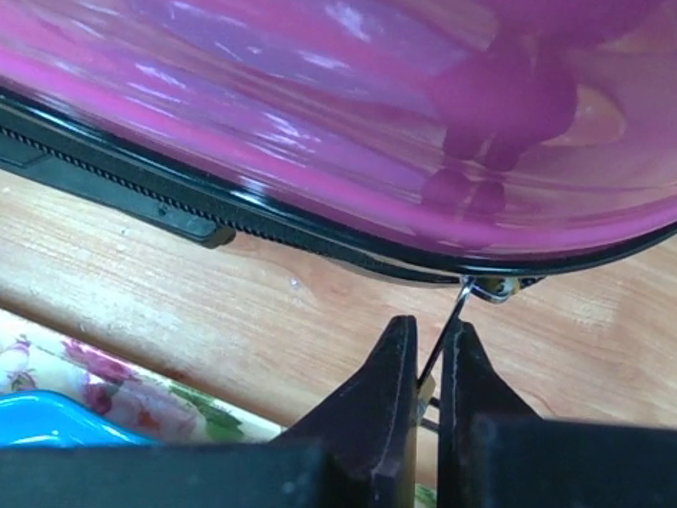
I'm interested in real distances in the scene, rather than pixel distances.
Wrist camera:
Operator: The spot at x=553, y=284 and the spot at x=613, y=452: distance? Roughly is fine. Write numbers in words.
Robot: Nine inches
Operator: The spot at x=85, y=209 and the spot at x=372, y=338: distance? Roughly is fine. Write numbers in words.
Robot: Five inches
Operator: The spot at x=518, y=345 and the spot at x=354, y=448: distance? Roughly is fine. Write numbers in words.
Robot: Seven inches
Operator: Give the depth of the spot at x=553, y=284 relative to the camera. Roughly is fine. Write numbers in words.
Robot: Ten inches
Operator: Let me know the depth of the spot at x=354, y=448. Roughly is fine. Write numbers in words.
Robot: Three inches
